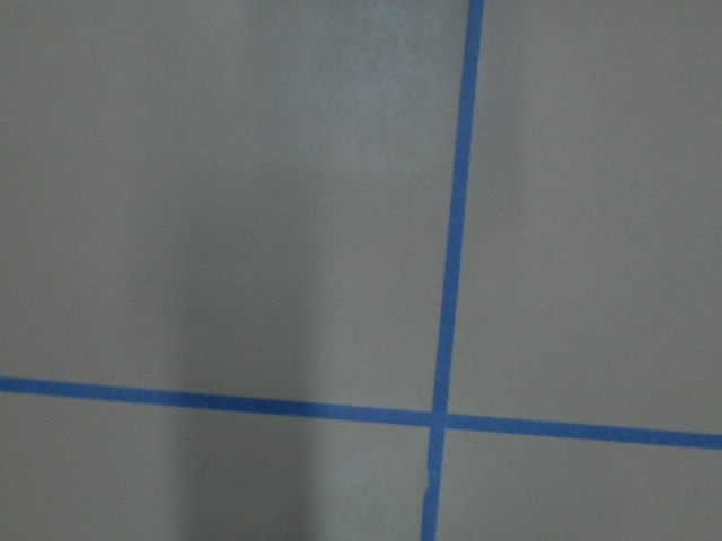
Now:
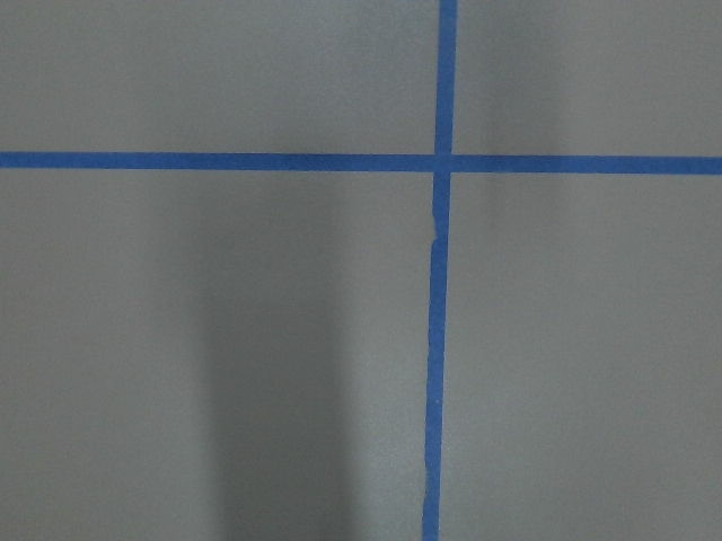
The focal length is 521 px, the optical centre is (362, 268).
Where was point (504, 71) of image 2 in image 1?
[495, 343]
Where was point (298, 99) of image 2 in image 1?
[313, 353]
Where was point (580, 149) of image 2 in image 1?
[558, 415]
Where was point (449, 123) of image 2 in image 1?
[446, 384]
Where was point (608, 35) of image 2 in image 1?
[584, 320]
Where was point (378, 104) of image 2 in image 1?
[384, 362]
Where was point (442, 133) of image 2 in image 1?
[440, 392]
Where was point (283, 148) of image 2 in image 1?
[296, 394]
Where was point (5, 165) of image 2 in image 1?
[29, 390]
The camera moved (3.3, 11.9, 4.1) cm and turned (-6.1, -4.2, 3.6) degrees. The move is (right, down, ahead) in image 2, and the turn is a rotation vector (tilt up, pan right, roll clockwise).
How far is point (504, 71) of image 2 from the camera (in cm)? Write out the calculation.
Same point in image 1: (495, 343)
Lens distortion: small
Without the rotation = (495, 343) rotated by (6.1, 4.2, -3.6) degrees = (538, 278)
Shift in y = 278 - 71 = 207 px
Pixels from centre = 278 - 268 = 10 px
Depth = (focal length · move down - pixels from centre · move ahead) / shift = (521 · 11.9 - 10 · 4.1) / 207 = (6199.9 - 41) / 207 = 6158.9 / 207 = 29.8 cm
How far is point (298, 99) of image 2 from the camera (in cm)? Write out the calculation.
Same point in image 1: (313, 353)
Lens distortion: small
Without the rotation = (313, 353) rotated by (6.1, 4.2, -3.6) degrees = (355, 298)
Shift in y = 298 - 99 = 199 px
Pixels from centre = 298 - 268 = 30 px
Depth = (focal length · move down - pixels from centre · move ahead) / shift = (521 · 11.9 - 30 · 4.1) / 199 = (6199.9 - 123) / 199 = 6076.9 / 199 = 30.5 cm
